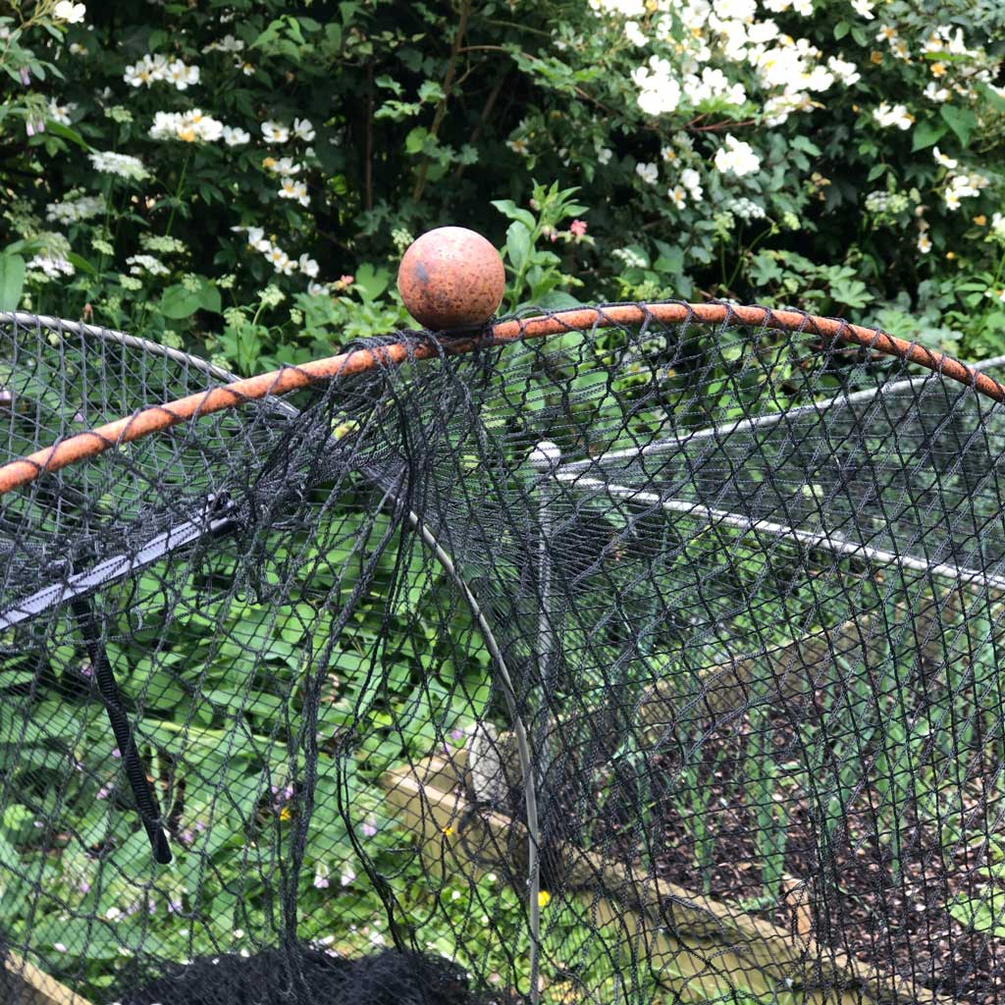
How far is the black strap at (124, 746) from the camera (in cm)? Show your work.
Edges: (76, 598), (166, 865)
Real size ~ 41.6 cm
Size in pixels = sqrt((166 - 76)**2 + (865 - 598)**2) = 282 px
Focal length ~ 1220 px
Depth = focal length * real size / size in pixels = 1220 * 41.6 / 282 = 180.0 cm
